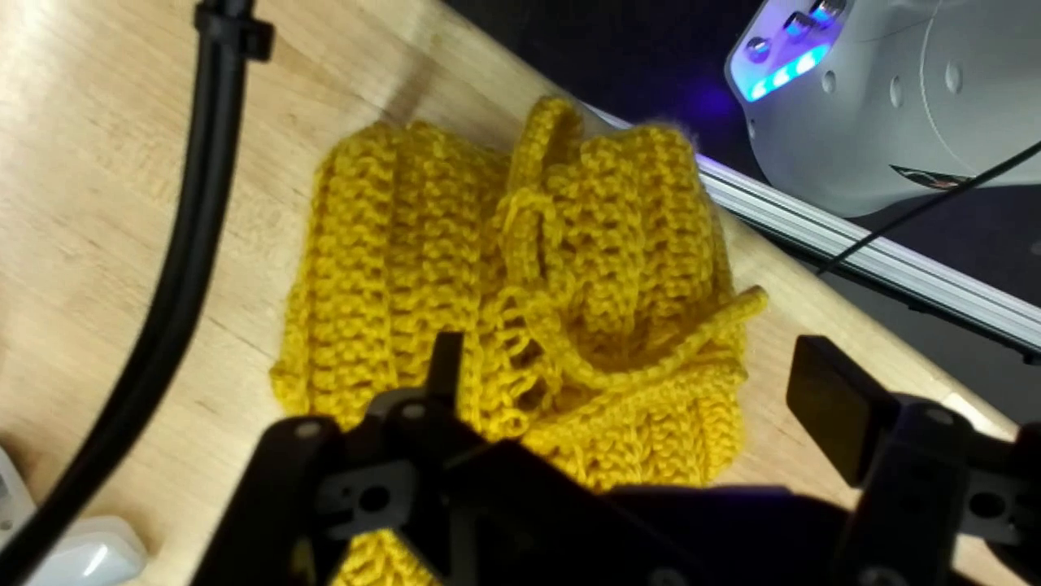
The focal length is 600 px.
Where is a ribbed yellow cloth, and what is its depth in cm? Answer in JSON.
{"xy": [543, 249], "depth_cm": 18.4}
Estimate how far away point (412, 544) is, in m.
0.112
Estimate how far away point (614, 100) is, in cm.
41.2
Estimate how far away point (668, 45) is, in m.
0.407
